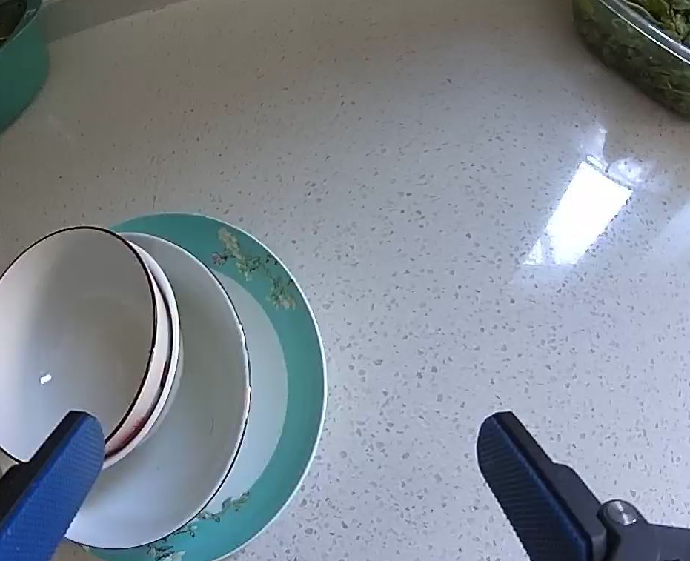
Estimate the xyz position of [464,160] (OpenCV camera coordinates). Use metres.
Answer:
(0.088, -0.086, 0.313)

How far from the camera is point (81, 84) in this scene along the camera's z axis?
0.409 metres

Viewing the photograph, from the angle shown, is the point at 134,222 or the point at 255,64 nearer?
the point at 134,222

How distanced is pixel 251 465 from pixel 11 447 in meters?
0.134

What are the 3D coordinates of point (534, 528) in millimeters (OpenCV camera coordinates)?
(41, 51, 79)

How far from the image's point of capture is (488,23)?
38.2 centimetres

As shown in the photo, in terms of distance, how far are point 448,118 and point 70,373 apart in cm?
31.2

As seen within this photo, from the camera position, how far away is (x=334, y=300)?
0.286 metres

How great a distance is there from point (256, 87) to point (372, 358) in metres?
0.258

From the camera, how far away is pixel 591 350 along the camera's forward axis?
0.254 metres

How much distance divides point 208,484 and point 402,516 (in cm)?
11.4

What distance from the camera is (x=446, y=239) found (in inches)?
11.63

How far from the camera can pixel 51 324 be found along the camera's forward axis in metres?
0.215

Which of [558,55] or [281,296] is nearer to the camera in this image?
[281,296]

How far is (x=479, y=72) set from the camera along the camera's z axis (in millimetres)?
352

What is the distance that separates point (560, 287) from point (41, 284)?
31.1cm

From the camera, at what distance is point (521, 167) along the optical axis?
12.15 inches

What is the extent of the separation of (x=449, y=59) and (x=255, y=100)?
0.575 feet

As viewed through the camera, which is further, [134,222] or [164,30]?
[164,30]

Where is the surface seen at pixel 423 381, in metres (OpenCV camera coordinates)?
(0.047, 0.059, 0.262)

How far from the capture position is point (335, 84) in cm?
35.8
